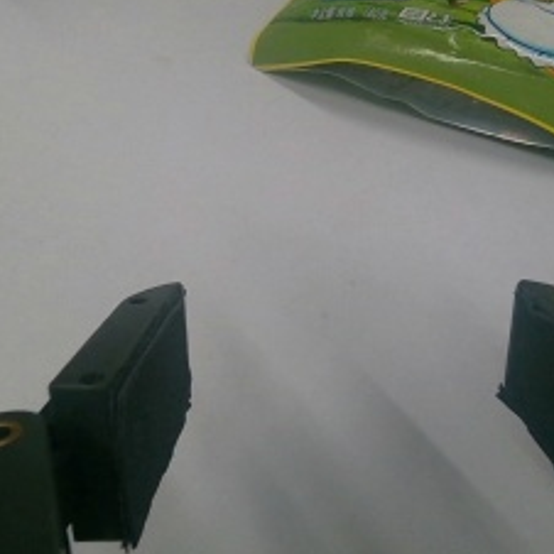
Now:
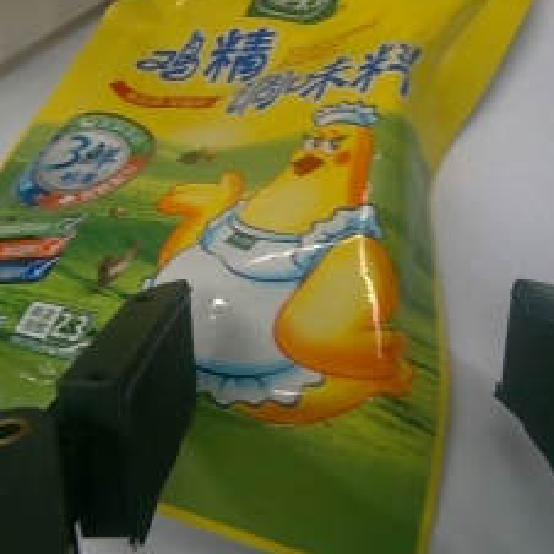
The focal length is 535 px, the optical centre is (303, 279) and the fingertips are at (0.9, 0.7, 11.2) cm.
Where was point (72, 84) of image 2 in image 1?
out of view
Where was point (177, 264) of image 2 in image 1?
[503, 3]
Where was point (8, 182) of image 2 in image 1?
out of view
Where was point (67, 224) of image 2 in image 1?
out of view
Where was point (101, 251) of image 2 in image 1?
out of view
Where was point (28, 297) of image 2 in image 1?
[401, 5]
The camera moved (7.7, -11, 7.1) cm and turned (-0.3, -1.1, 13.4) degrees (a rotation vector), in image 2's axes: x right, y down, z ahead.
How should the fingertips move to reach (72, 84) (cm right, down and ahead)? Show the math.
Match in image 1: out of view, so can't triangulate
Estimated depth ≈ 17.8 cm
Right of the camera = (x − centre x) × depth / focal length = (72 − 303) × 17.8 / 535 = -7.7 cm
Down from the camera = (y − centre y) × depth / focal length = (84 − 279) × 17.8 / 535 = -6.5 cm
Offset = (right, down, depth) − fingertips = (-7.7, -6.5, 17.8) − (0.9, 0.7, 11.2) = (-8.6, -7.2, 6.6) cm
Between the fingers? no
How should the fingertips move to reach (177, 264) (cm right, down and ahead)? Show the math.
Match in image 1: (503, 3)
Lens distortion: small
Corrected for the turn = (503, 3) rotated by (0.3, 1.1, -13.4) degrees = (445, -43)
Shift in y = -43 − 264 = -307 px
Pixels from centre = -43 − 279 = -322 px
Depth = (focal length × move down − pixels from centre × move ahead) / shift = (535 × (-11) − (-322) × 7.1) / (-307) = (-5885 − (-2286.2)) / (-307) = -3598.8 / (-307) = 11.7 cm
Right of the camera = (x − centre x) × depth / focal length = (177 − 303) × 11.7 / 535 = -2.8 cm
Down from the camera = (y − centre y) × depth / focal length = (264 − 279) × 11.7 / 535 = -0.3 cm
Offset = (right, down, depth) − fingertips = (-2.8, -0.3, 11.7) − (0.9, 0.7, 11.2) = (-3.7, -1.0, 0.5) cm
Between the fingers? maybe
